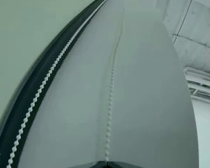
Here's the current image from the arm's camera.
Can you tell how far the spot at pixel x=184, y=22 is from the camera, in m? 1.32
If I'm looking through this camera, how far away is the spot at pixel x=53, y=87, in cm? 16
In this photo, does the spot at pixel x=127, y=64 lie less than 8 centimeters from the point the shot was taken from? nope
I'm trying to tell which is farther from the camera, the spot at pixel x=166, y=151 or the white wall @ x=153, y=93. white wall @ x=153, y=93
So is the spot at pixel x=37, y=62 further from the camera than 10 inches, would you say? nope
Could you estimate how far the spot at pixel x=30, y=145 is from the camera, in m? 0.11
